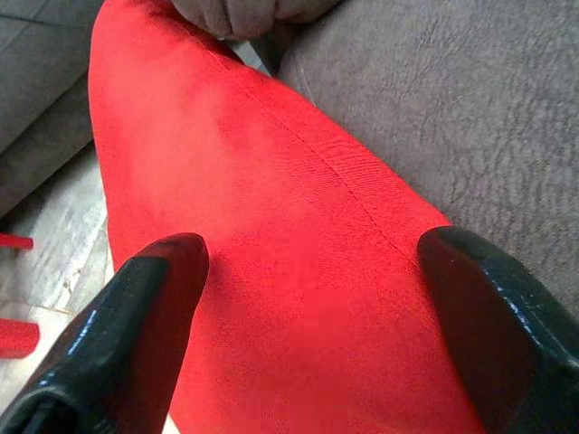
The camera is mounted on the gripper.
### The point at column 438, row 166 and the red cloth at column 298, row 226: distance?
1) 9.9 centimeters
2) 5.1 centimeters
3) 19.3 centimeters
2

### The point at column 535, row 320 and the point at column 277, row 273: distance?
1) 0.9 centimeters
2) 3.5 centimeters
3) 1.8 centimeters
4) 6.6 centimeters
4

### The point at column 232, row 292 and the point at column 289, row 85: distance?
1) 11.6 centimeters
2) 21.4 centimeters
1

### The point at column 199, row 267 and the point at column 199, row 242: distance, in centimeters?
0.7 centimeters

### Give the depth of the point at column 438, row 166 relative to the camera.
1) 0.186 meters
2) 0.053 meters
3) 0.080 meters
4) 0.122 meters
4

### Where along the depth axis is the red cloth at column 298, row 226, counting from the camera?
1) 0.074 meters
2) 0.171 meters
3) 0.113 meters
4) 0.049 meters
3

